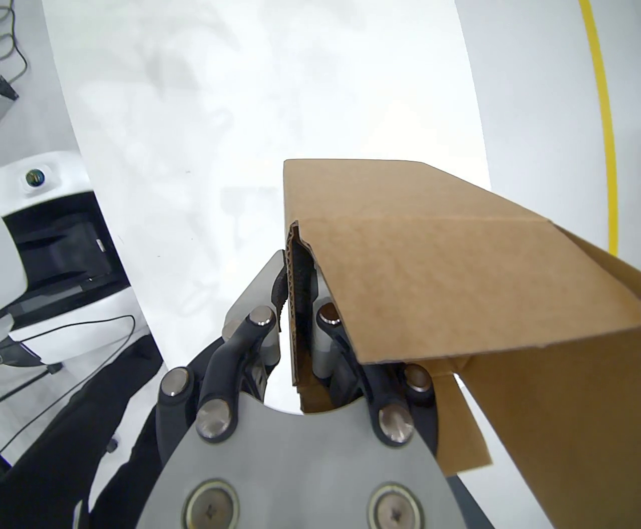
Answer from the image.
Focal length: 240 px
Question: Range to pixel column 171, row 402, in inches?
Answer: roughly 2.6 in

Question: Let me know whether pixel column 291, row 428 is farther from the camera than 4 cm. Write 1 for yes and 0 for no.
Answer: 1

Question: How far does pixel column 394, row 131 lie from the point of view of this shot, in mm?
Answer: roughly 367 mm

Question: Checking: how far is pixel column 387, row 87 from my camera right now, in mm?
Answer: roughly 355 mm

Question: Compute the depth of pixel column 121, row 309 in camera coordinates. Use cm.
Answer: roughly 68.6 cm

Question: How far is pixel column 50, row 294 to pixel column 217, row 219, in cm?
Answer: roughly 66.3 cm

